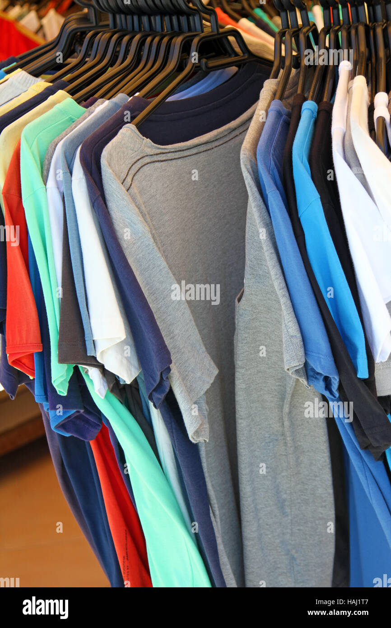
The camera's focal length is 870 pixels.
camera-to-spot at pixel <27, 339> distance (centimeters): 107
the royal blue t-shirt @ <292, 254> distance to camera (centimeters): 103
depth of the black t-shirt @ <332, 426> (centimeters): 125
